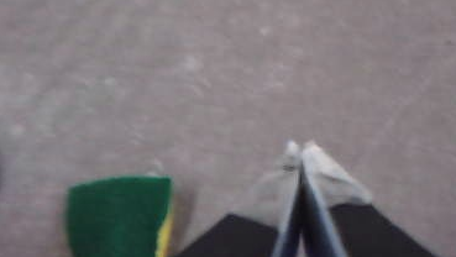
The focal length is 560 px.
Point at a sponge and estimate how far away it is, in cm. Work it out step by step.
Position in the image: (119, 220)
Edge pixels: (66, 221), (173, 221)
Span in the image = 173 - 66 = 107 px
Real span ≈ 6.5 cm
Depth = focal length * real span / span in the image = 560 * 6.5 / 107 = 34.0 cm
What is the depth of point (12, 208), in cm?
39.6
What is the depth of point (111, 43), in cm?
55.9
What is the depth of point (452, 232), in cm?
37.7
